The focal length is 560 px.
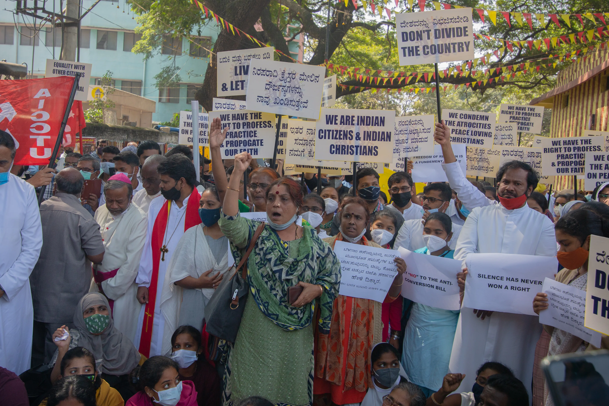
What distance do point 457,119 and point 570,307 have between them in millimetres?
5256

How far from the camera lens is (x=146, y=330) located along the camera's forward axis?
4552mm

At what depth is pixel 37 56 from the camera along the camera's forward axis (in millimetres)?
36175

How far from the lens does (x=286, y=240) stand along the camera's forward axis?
337 cm

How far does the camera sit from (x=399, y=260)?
3.92m

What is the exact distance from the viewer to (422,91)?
22.9 meters

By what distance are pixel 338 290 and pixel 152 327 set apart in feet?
5.71

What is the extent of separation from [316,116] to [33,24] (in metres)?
16.9

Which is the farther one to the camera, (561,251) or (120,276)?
(120,276)

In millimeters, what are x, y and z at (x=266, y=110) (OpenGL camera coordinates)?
(-353, 869, -5234)

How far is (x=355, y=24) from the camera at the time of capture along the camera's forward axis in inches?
654

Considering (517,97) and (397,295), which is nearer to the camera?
(397,295)

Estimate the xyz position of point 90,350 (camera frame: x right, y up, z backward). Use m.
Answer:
(-1.57, -1.08, -4.10)

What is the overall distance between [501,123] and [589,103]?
7871 mm

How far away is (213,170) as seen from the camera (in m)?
3.62

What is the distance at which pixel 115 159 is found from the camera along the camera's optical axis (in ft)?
23.6

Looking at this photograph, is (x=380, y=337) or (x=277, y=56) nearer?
(x=380, y=337)

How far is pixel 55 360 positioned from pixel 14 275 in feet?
2.23

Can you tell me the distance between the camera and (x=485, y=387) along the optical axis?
3.37m

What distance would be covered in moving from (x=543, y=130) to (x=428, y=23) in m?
42.8

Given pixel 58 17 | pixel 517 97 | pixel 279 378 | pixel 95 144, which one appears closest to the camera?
pixel 279 378

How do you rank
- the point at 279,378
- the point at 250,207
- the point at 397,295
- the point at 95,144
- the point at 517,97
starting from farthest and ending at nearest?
the point at 517,97
the point at 95,144
the point at 250,207
the point at 397,295
the point at 279,378

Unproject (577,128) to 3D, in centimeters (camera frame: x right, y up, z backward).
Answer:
(842, 231, -1783)
